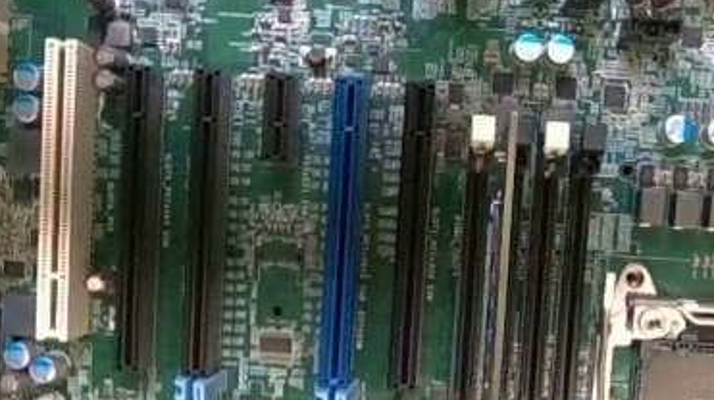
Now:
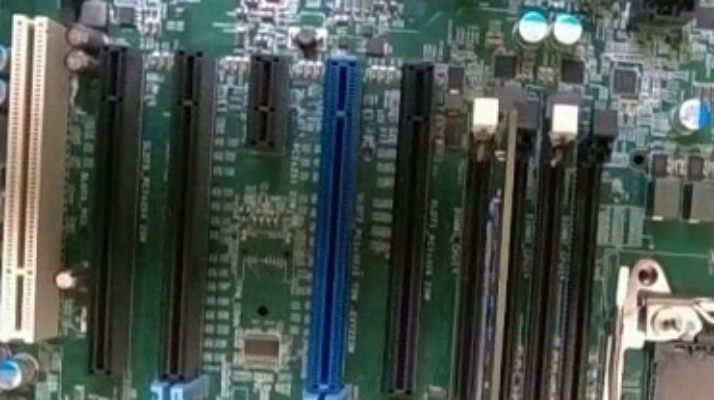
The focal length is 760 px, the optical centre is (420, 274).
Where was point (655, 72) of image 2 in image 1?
[643, 88]
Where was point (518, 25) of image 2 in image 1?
[514, 45]
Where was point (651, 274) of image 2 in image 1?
[638, 276]
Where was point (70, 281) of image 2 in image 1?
[99, 284]
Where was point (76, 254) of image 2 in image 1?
[104, 259]
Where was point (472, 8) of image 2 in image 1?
[471, 28]
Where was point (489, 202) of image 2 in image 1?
[488, 209]
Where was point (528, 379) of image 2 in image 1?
[523, 374]
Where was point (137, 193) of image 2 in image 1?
[160, 201]
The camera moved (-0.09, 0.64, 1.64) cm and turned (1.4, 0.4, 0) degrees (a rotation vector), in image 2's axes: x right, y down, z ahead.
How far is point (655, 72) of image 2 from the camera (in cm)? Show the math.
Match in image 1: (643, 88)
Lens distortion: small
Without the rotation = (643, 88) rotated by (-1.4, -0.4, 0) degrees = (636, 108)
Parallax in y = 108 − 72 = 36 px
Pixels from centre = 108 − 274 = -166 px
Depth = (focal length × move down − pixels from centre × move ahead) ÷ parallax = (760 × 0.64 − (-166) × 1.64) ÷ 36 = (486.4 − (-272.24)) ÷ 36 = 758.64 ÷ 36 = 21.1 cm
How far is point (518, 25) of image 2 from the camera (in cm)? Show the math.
Match in image 1: (514, 45)
Lens distortion: small
Without the rotation = (514, 45) rotated by (-1.4, -0.4, 0) degrees = (508, 65)
Parallax in y = 65 − 25 = 40 px
Pixels from centre = 65 − 274 = -209 px
Depth = (focal length × move down − pixels from centre × move ahead) ÷ parallax = (760 × 0.64 − (-209) × 1.64) ÷ 40 = (486.4 − (-342.76)) ÷ 40 = 829.16 ÷ 40 = 20.7 cm
